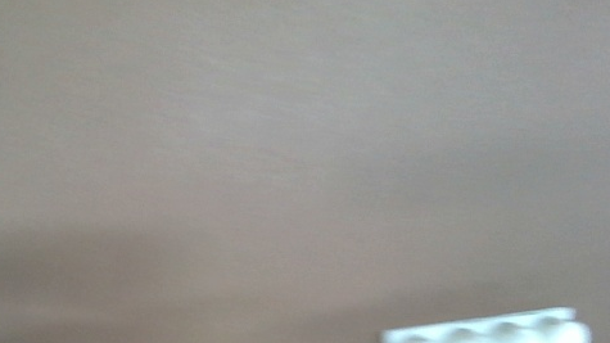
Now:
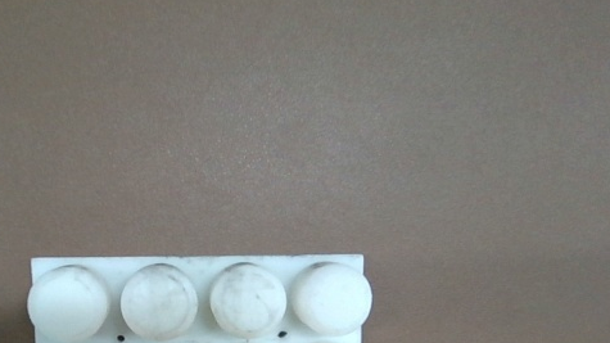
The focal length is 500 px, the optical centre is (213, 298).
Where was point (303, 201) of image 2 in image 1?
[539, 281]
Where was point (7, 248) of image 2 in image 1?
[373, 329]
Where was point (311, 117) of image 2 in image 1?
[547, 232]
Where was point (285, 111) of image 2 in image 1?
[533, 230]
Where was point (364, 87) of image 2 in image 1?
[578, 211]
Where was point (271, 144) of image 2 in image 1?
[524, 251]
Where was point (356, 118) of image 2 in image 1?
[572, 230]
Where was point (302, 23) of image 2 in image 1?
[546, 177]
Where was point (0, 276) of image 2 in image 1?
out of view
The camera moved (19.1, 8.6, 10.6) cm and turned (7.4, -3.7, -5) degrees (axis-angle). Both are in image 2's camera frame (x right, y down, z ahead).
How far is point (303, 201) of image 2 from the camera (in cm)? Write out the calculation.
In image 1: (539, 281)
Lens distortion: small
Corrected for the turn = (539, 281) rotated by (-7.4, 3.7, 5) degrees = (587, 378)
Shift in x = 587 - 303 = 284 px
Pixels from centre = 587 - 213 = 374 px
Depth = (focal length * move right - pixels from centre * move ahead) / shift = (500 * 19.1 - 374 * 10.6) / 284 = (9550 - 3964.4) / 284 = 5585.6 / 284 = 19.7 cm
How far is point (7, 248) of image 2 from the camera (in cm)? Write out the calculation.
In image 1: (373, 329)
Lens distortion: small
Corrected for the turn = (373, 329) rotated by (-7.4, 3.7, 5) degrees = (406, 412)
Shift in x = 406 - 7 = 399 px
Pixels from centre = 406 - 213 = 193 px
Depth = (focal length * move right - pixels from centre * move ahead) / shift = (500 * 19.1 - 193 * 10.6) / 399 = (9550 - 2045.8) / 399 = 7504.2 / 399 = 18.8 cm
